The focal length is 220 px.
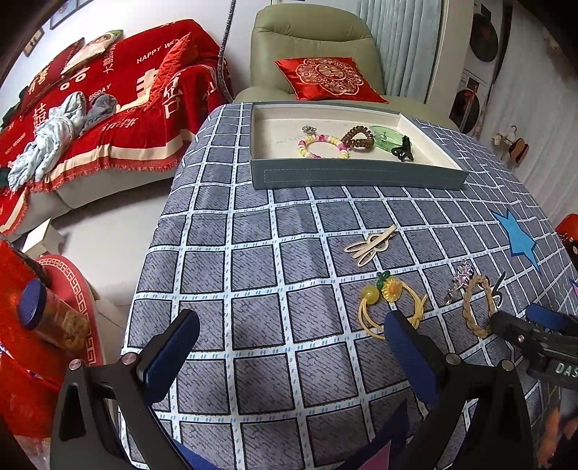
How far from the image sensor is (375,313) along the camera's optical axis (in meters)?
0.143

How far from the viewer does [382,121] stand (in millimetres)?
361

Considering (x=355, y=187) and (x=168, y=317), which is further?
(x=355, y=187)

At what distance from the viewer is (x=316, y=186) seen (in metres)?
0.224

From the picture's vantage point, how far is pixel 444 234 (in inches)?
7.60

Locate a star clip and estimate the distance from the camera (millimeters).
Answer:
(458, 280), 151 millimeters

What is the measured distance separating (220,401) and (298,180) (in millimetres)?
199

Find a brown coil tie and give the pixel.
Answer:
(358, 137)

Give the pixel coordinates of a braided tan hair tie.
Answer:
(477,306)

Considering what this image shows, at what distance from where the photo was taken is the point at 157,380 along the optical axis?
6.0cm

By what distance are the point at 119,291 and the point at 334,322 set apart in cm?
96.0

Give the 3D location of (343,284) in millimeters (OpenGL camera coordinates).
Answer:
(38, -27, -157)

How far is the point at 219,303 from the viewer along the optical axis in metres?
0.146

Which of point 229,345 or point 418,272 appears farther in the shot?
point 418,272

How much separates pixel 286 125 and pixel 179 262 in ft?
0.892

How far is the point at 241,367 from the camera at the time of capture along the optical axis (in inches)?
4.76

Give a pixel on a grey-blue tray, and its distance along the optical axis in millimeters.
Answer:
[358, 175], 218 millimeters

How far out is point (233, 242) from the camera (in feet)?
0.591

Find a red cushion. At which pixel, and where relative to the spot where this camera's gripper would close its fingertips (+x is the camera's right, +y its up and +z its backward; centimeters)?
(327, 78), offset (15.4, 75.6, -61.4)

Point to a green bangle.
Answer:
(387, 136)

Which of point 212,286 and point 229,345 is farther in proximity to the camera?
point 212,286

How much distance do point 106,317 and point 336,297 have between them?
0.504 meters

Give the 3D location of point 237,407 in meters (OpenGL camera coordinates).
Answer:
(-0.032, -0.095, -0.105)
